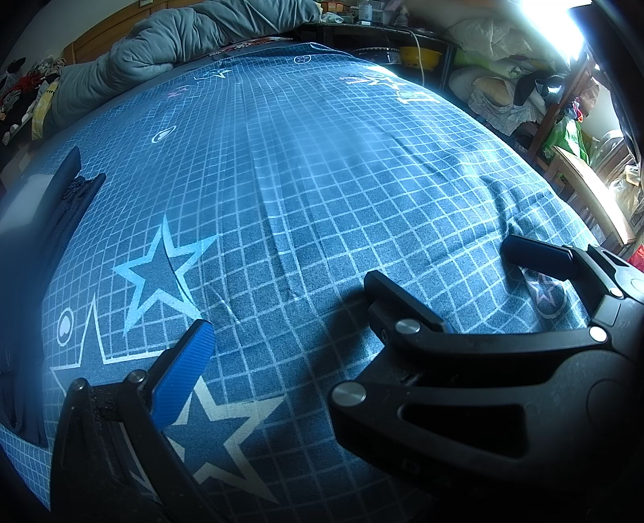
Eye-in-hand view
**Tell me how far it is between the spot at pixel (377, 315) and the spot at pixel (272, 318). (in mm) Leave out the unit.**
57

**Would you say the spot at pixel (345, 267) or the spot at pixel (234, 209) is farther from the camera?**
spot at pixel (234, 209)

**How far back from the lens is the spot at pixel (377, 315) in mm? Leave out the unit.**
87

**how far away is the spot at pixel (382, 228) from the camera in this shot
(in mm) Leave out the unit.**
150

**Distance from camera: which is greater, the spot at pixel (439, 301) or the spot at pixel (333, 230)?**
spot at pixel (333, 230)

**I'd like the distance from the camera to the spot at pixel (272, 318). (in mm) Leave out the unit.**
120

